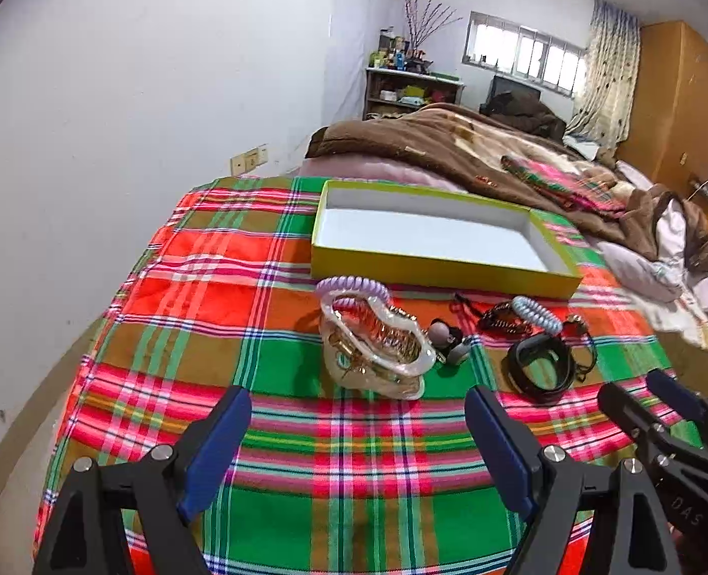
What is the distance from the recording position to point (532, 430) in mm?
169

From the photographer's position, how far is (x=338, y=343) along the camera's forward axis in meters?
0.186

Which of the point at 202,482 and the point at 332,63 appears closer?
the point at 202,482

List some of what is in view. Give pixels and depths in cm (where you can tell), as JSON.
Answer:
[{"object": "purple coil tie", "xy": [354, 286]}, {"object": "plaid cloth", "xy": [311, 462], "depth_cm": 15.0}, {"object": "empty yellow box", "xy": [442, 269], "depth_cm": 25.6}, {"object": "black band", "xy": [540, 366]}, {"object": "pale blue coil tie", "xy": [538, 313]}]

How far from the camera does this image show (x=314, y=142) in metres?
0.610

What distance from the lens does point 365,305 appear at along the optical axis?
20.3 cm

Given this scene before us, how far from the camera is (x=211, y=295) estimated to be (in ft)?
0.781

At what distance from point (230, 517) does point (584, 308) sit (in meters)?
0.364

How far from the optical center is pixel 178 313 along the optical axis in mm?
219

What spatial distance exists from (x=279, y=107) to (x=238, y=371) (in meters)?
1.426

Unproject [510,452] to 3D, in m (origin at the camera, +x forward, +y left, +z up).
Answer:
(0.071, -0.044, -0.046)

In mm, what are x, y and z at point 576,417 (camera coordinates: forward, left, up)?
(176, -170, -96)

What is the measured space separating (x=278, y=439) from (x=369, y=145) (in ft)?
1.813

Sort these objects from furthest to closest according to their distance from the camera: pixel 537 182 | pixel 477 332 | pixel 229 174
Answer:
pixel 229 174 → pixel 537 182 → pixel 477 332

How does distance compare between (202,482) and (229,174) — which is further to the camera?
(229,174)

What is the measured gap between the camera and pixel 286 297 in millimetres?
247

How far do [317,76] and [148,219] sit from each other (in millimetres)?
1224

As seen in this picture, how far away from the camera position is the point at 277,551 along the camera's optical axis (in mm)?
108
